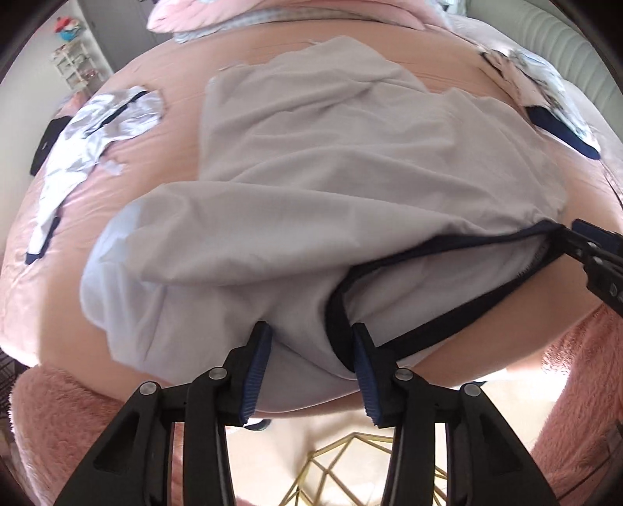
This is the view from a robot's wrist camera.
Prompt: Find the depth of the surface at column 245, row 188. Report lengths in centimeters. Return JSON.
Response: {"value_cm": 12.3}

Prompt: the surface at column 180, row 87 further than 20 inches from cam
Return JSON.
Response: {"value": false}

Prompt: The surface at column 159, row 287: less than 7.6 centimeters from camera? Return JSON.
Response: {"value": false}

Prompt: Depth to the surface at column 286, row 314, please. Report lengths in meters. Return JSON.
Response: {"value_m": 0.119}

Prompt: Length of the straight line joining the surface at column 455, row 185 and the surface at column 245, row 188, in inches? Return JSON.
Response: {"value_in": 5.5}

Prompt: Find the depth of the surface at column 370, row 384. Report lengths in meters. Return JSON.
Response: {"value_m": 0.076}

